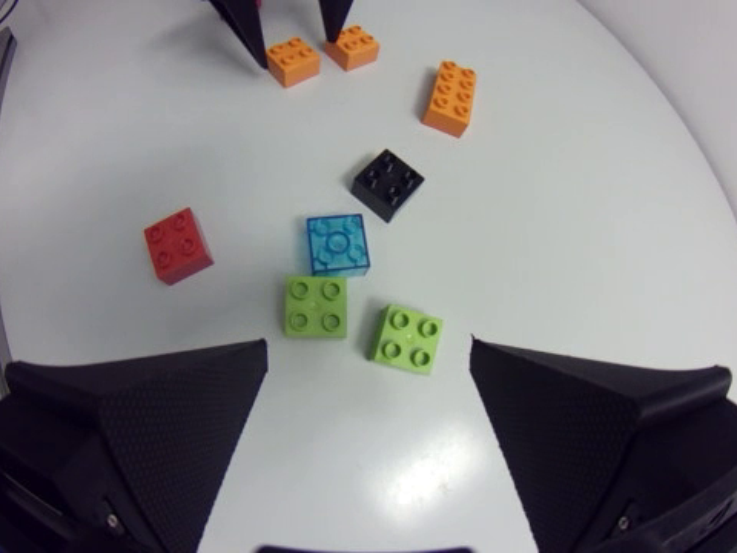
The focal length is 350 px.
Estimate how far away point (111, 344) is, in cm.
16.0
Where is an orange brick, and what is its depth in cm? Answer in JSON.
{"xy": [453, 92], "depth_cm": 23.7}
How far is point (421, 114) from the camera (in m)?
0.25
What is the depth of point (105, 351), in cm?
15.8
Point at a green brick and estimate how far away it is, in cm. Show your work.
Location: (313, 292)
Edge pixels: (286, 307), (346, 307)
Size in pixels = 346 - 286 = 60 px
Actual size ≈ 3.0 cm
Depth = focal length · actual size / size in pixels = 350 · 3.0 / 60 = 17.5 cm
